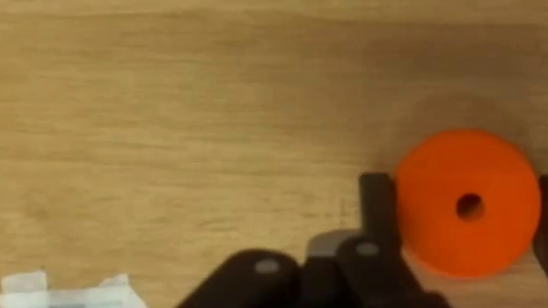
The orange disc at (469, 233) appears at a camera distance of 15.6 centimeters.
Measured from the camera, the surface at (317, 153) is 17.4 centimeters away.
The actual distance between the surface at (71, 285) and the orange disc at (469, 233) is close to 10.8 centimeters.
